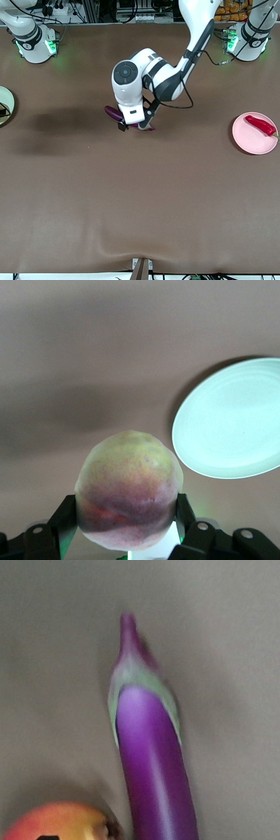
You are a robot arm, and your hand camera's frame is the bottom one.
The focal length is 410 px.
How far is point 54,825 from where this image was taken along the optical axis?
0.754ft

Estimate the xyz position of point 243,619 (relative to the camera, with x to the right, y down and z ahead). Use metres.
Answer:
(0.061, -0.047, 0.231)

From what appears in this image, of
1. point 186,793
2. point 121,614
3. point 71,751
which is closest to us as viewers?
point 186,793

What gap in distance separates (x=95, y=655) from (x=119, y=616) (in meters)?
0.028

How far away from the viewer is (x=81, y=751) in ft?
0.878

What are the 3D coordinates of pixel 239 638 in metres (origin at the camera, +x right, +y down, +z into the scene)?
(0.059, -0.037, 0.233)

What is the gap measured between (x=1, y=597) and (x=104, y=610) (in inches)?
2.54

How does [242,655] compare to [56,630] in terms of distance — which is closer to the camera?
[242,655]

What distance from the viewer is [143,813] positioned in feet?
0.727

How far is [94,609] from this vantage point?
0.251 metres

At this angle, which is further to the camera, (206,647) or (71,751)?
(71,751)

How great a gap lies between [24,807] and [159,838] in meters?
0.107

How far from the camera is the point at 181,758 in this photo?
0.226 meters

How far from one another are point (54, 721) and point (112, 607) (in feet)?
0.265

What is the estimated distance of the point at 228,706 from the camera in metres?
0.242

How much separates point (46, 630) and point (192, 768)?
12.4cm

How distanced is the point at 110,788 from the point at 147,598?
0.122 m

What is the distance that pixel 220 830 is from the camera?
0.256 metres

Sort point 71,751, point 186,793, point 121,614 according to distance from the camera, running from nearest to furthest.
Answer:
1. point 186,793
2. point 121,614
3. point 71,751

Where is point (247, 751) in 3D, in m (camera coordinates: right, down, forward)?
(0.066, 0.032, 0.244)

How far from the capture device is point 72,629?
0.256 metres

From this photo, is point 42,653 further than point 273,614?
Yes

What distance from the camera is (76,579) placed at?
25.0 cm
